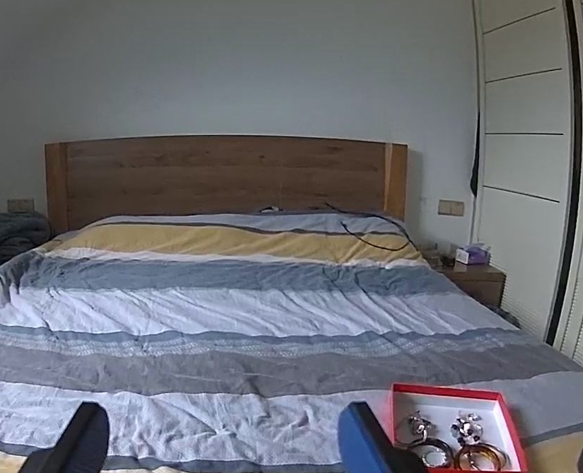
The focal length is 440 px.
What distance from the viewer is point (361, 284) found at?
1.43m

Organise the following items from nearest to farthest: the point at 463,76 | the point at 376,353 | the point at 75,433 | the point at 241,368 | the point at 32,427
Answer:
the point at 75,433
the point at 32,427
the point at 241,368
the point at 376,353
the point at 463,76

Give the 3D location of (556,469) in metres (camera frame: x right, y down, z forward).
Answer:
(0.424, 0.328, 0.504)

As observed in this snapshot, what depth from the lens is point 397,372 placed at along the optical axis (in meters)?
0.80

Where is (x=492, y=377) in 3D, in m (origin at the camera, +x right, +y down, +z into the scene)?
(0.422, 0.270, 0.790)

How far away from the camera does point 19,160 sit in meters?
1.98

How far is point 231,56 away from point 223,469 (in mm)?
2010

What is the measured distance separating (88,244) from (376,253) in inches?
46.75

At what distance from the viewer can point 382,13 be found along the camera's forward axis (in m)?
2.15

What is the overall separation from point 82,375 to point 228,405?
28.9 centimetres

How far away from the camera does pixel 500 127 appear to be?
6.939ft

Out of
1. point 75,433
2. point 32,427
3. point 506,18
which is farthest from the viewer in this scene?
point 506,18

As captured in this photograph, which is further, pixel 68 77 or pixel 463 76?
pixel 463 76

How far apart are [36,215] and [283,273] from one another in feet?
4.58

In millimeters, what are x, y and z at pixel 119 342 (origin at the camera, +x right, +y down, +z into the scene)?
(-370, 227, 868)

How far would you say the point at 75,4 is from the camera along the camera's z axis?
1.89 m

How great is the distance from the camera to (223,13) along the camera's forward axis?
2.04 meters

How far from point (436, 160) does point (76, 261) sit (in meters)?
1.90

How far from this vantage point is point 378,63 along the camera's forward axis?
2197 mm

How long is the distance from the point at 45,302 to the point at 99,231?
27.31 inches

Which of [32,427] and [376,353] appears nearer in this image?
[32,427]

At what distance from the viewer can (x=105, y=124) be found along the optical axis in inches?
80.09

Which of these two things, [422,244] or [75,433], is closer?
[75,433]
